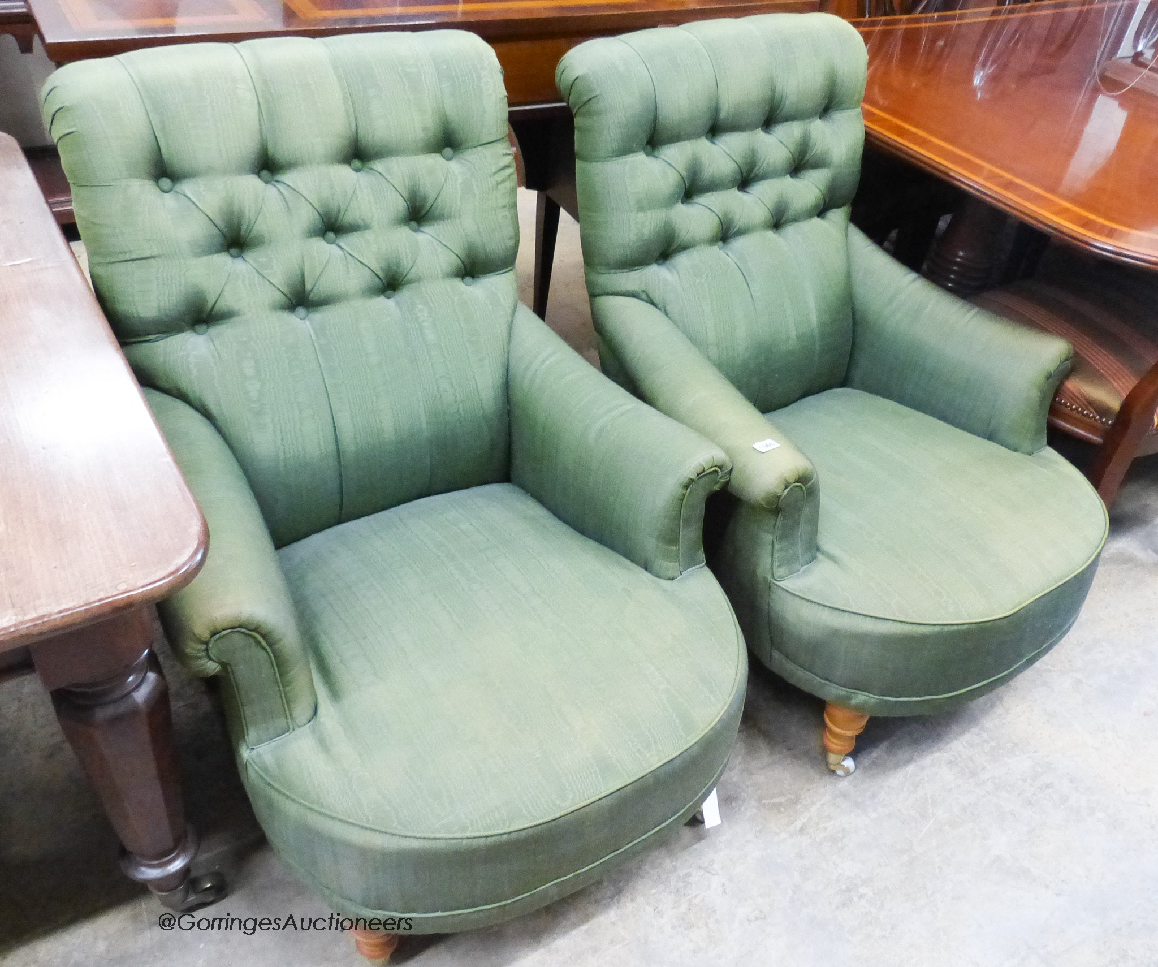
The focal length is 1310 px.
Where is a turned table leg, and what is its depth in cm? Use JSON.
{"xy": [126, 750], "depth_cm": 146.1}
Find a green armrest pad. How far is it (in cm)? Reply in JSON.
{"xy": [235, 591], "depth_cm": 141.9}
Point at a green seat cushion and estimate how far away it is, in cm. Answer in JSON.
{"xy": [489, 710], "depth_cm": 153.6}
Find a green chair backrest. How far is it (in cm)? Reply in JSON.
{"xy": [307, 254], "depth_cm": 176.7}
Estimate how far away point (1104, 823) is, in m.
1.944
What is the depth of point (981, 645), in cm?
177.8
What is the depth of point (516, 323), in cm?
193.3
